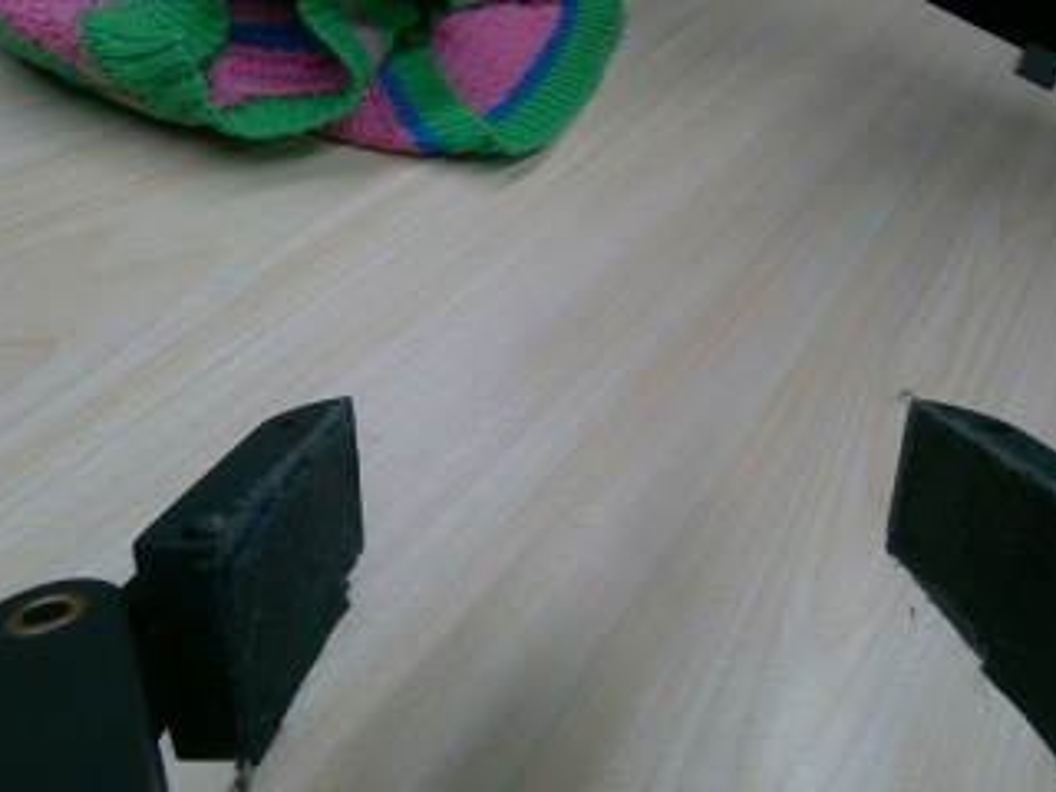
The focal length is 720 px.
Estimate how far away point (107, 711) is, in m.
0.049
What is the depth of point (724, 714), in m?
0.138
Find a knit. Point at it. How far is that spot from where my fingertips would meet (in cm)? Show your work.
Where the fingertips would meet: pixel (625, 444), depth ≈ 11.4 cm
Knit: pixel (450, 77), depth ≈ 23.7 cm
Ahead = object depth - fingertip depth = 23.7 - 11.4 = 12.3 cm
Right of the fingertips ≈ -4.8 cm
Down from the fingertips ≈ -11.3 cm
Straight-line distance = √(ahead² + right² + down²) = √(12.3² + (-4.8)² + (-11.3)²) = 17.4 cm
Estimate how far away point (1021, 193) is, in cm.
29.2
